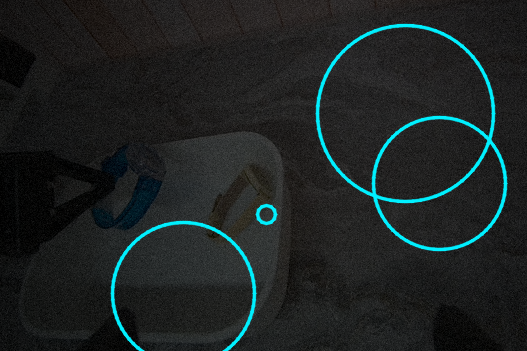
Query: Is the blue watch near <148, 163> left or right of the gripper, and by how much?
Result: 5.4 inches to the left
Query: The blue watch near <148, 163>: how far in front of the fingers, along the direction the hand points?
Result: 8.7 inches
